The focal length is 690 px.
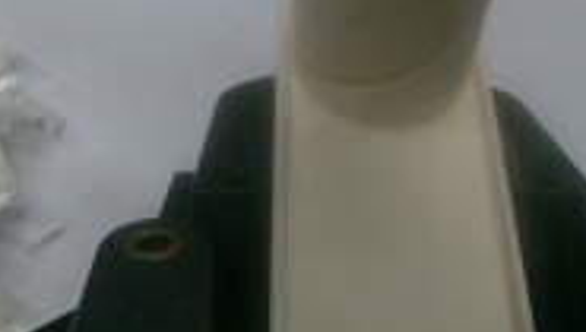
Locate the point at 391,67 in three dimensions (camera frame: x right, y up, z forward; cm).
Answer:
(1.3, 1.3, 8.9)

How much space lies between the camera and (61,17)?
250 mm

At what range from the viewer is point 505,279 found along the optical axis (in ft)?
0.243

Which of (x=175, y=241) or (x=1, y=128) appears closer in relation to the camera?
(x=175, y=241)

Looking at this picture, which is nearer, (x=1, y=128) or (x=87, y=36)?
(x=1, y=128)

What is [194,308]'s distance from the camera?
2.54 inches

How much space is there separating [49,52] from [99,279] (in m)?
0.189

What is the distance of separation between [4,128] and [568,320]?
0.186m

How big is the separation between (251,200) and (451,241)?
0.023m

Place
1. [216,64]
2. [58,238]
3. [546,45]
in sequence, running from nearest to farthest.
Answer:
[58,238], [216,64], [546,45]

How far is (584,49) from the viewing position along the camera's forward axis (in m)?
0.266

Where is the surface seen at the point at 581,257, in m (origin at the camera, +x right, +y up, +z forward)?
(0.031, -0.010, 0.074)

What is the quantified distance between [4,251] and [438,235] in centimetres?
14.6

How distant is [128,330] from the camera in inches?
2.43

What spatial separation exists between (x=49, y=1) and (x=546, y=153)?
21.7 cm

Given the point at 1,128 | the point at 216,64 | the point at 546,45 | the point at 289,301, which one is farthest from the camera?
the point at 546,45

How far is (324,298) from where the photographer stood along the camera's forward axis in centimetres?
7.4

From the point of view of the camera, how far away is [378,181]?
0.082 meters

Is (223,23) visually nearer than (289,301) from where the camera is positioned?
No

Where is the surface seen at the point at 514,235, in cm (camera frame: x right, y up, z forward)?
(2.5, -0.8, 7.6)

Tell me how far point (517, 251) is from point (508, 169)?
1.3cm

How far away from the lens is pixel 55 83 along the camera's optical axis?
22.9cm

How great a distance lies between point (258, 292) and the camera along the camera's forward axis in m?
0.079
